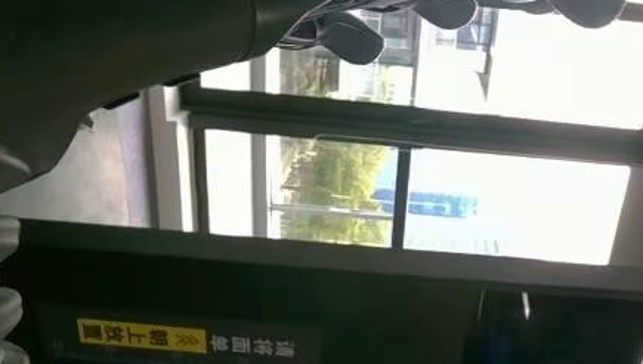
How far back from the lens is the column seen at 408,344? I need it in feet. Answer in a sentence. The column seen at 408,344 is at a depth of 1.4 ft.
How far back from the lens is the point at 300,126? I need it in feet. Answer in a sentence. The point at 300,126 is at a depth of 9.0 ft.
How far back from the lens is the point at 209,95? I need it in feet. Answer in a sentence. The point at 209,95 is at a depth of 9.3 ft.
How far back from the lens is the point at 578,147? I need it in feet. Answer in a sentence. The point at 578,147 is at a depth of 8.0 ft.
